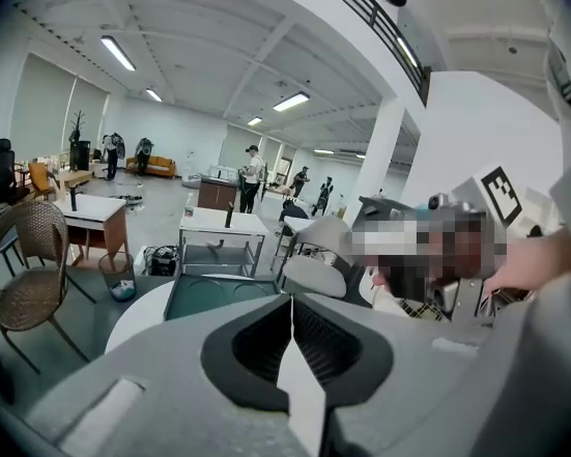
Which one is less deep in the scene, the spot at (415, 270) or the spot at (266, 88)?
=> the spot at (415, 270)
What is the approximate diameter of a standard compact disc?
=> About 12 centimetres
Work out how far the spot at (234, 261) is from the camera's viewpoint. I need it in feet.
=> 4.7 feet
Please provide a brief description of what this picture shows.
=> The picture shows a wide-angle view past a dark gripper into a bright, spacious room with tables, chairs and several standing figures, while part of the right side is pixelated.
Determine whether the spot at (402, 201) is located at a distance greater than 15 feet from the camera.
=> no
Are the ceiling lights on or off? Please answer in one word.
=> On
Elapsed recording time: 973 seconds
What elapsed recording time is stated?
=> The stated elapsed recording time is 973 seconds.
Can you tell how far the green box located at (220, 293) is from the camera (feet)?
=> 1.1 feet
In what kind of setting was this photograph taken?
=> It was taken indoors in a large, open room with white walls.
